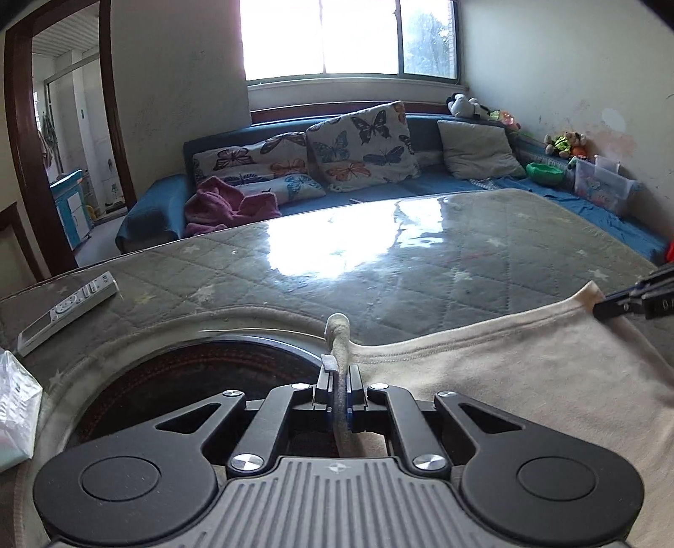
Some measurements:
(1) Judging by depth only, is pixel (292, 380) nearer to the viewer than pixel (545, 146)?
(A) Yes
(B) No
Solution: A
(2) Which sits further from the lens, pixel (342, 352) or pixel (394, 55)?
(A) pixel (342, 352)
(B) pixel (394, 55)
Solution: B
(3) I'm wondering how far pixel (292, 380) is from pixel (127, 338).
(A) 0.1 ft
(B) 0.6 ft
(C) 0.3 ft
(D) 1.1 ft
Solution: B
